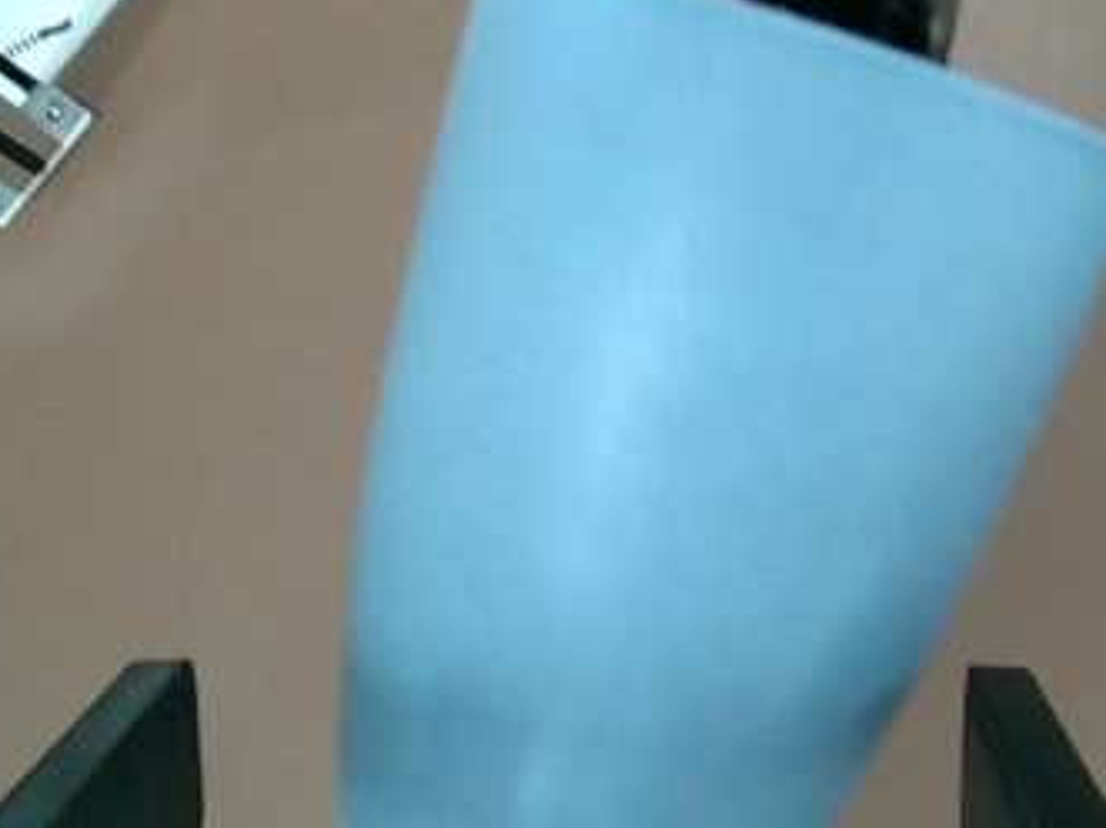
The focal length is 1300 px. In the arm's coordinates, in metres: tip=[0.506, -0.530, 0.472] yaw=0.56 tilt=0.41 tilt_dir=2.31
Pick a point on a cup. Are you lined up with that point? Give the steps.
Cup: at (760, 275)
Spot straight below the gripper: (580, 743)
Offset right in the picture ≈ 0.026 m
Offset up in the picture ≈ 0.046 m
Picture right, in the arm's axes = (cos(yaw), sin(yaw)) = (cos(0.56), sin(0.56)) = (0.847, 0.531)
Picture up, in the arm's axes = (-sin(yaw), cos(yaw)) = (-0.531, 0.847)
Move = offset right · picture right + offset up · picture up = 0.026 · (0.847, 0.531) + 0.046 · (-0.531, 0.847) = (-0.002, 0.053) m
New position = tip + move = (0.506, -0.530) + (-0.002, 0.053) = (0.504, -0.477) m
Length of the move = √((-0.002)² + 0.053²) = 0.053 m
Lined up (within 0.02 m)? 0.053 ≥ 0.02, so no
